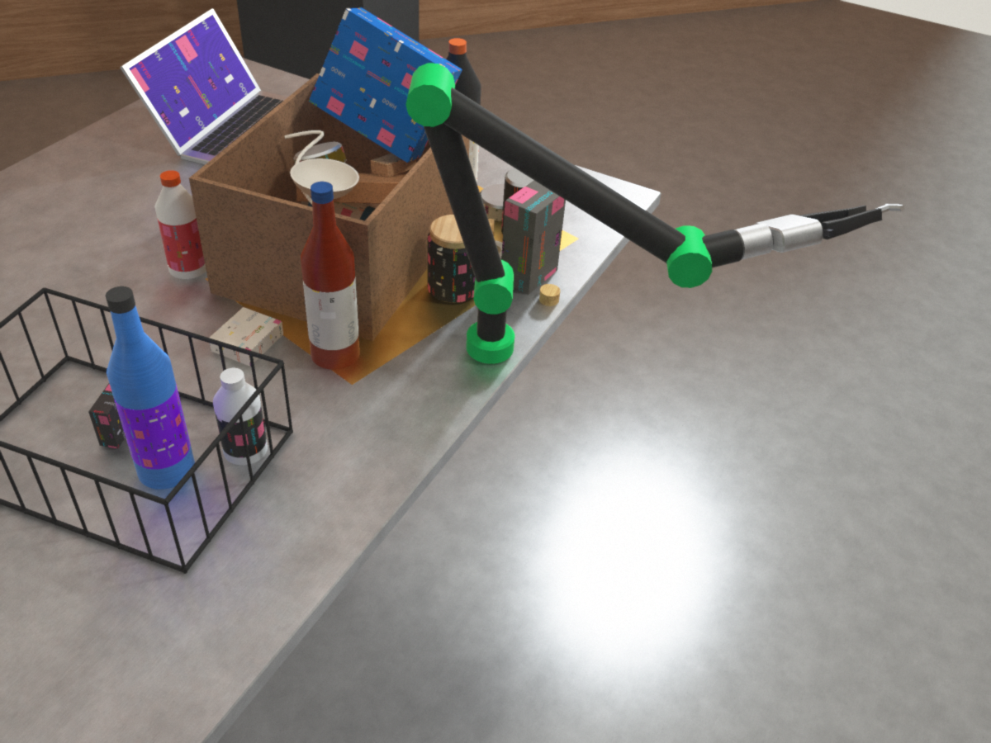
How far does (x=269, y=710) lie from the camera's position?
80.43 inches

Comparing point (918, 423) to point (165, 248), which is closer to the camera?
point (165, 248)

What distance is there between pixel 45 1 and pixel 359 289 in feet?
10.86

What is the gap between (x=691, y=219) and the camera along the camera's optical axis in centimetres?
356.4

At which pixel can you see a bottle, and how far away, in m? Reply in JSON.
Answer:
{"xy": [146, 398], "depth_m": 1.161}

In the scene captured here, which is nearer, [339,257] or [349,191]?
[339,257]

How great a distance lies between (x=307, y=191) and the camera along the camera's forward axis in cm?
150.8

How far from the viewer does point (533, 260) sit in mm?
1581

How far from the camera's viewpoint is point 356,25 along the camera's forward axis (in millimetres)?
1551

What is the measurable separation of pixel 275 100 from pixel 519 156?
1.04 metres

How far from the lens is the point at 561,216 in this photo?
1.60 meters

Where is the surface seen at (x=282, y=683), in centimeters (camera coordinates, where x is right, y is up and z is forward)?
(-46.9, -68.9, 209.0)

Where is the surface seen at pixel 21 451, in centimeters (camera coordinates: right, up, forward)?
(-56.4, -9.5, 112.7)

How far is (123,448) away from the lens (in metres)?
1.32

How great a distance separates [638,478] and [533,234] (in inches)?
47.71

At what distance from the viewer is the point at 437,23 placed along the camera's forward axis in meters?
4.60

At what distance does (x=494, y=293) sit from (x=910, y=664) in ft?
4.89
